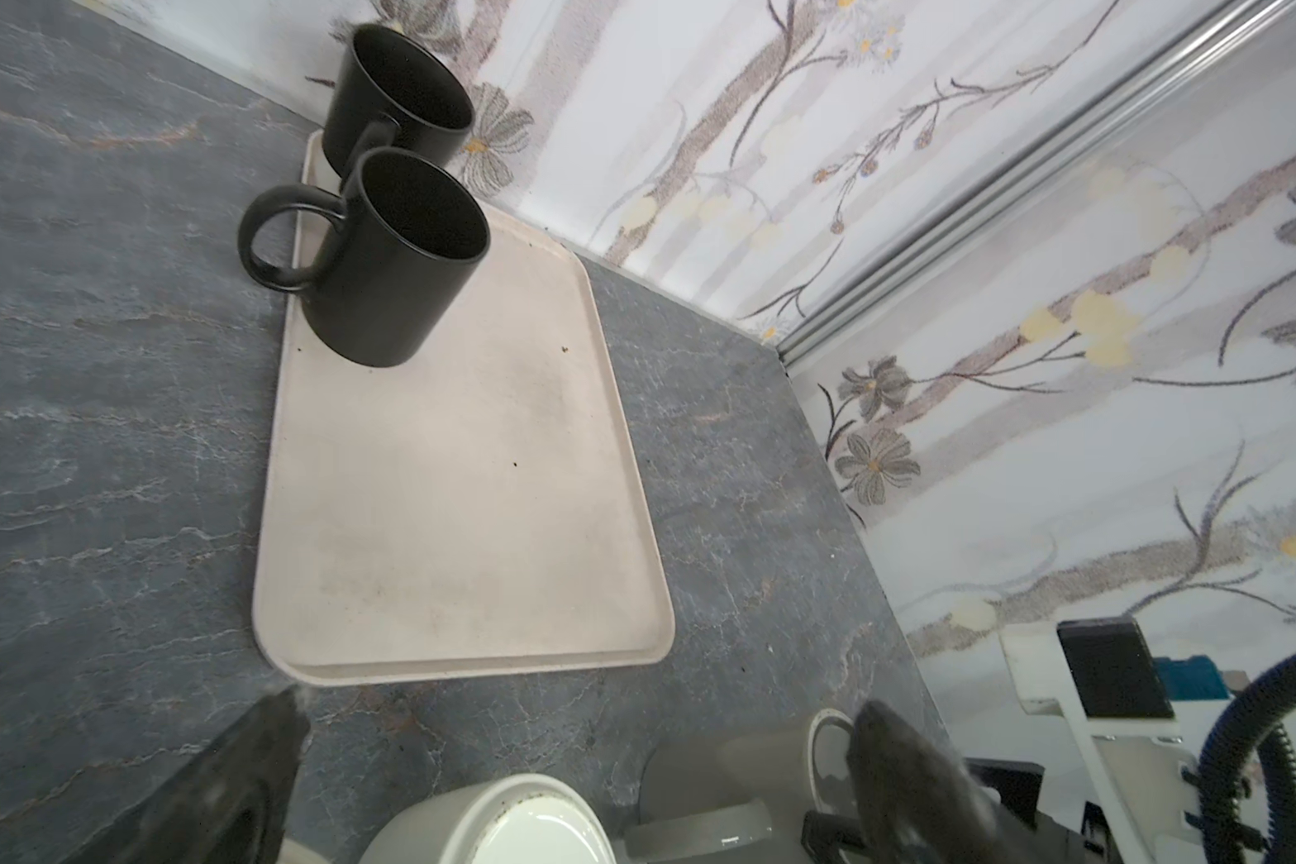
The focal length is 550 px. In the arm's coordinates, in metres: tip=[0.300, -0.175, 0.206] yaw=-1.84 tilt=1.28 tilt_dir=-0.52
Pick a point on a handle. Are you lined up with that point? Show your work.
Handle: at (288, 197)
Spot straight below the gripper: (246, 845)
Offset right in the image: about -0.086 m (as if seen from straight overhead; perspective puts the point's pixel right of the landing spot)
Offset up in the image: about 0.236 m
Image right, in the arm's axes = (cos(yaw), sin(yaw)) = (cos(-1.84), sin(-1.84)) = (-0.266, -0.964)
Image up, in the arm's axes = (-sin(yaw), cos(yaw)) = (0.964, -0.266)
Move = offset right * image right + offset up * image up = -0.086 * (-0.266, -0.964) + 0.236 * (0.964, -0.266) = (0.250, 0.020) m
Target = tip + move = (0.300, -0.175) + (0.250, 0.020) = (0.550, -0.155) m
Distance to move = sqrt(0.250^2 + 0.020^2) = 0.251 m
Lined up (within 0.02 m)? 0.251 >= 0.02, so no
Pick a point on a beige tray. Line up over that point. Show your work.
Beige tray: at (459, 538)
Spot straight below the gripper: (246, 845)
Offset right in the image: about 0.068 m
Offset up in the image: about 0.140 m
Image right, in the arm's axes = (cos(yaw), sin(yaw)) = (cos(-1.84), sin(-1.84)) = (-0.266, -0.964)
Image up, in the arm's axes = (-sin(yaw), cos(yaw)) = (0.964, -0.266)
Move = offset right * image right + offset up * image up = 0.068 * (-0.266, -0.964) + 0.140 * (0.964, -0.266) = (0.117, -0.103) m
Target = tip + move = (0.300, -0.175) + (0.117, -0.103) = (0.417, -0.278) m
Distance to move = sqrt(0.117^2 + (-0.103)^2) = 0.156 m
Lined up to begin with (within 0.02 m)? 0.156 >= 0.02, so no
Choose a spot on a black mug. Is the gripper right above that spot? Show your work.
Black mug: at (404, 249)
Spot straight below the gripper: (246, 845)
Offset right in the image: about -0.028 m (as if seen from straight overhead; perspective puts the point's pixel right of the landing spot)
Offset up in the image: about 0.223 m
Image right, in the arm's axes = (cos(yaw), sin(yaw)) = (cos(-1.84), sin(-1.84)) = (-0.266, -0.964)
Image up, in the arm's axes = (-sin(yaw), cos(yaw)) = (0.964, -0.266)
Move = offset right * image right + offset up * image up = -0.028 * (-0.266, -0.964) + 0.223 * (0.964, -0.266) = (0.222, -0.032) m
Target = tip + move = (0.300, -0.175) + (0.222, -0.032) = (0.522, -0.207) m
Distance to move = sqrt(0.222^2 + (-0.032)^2) = 0.224 m
Lined up (within 0.02 m)? 0.224 >= 0.02, so no
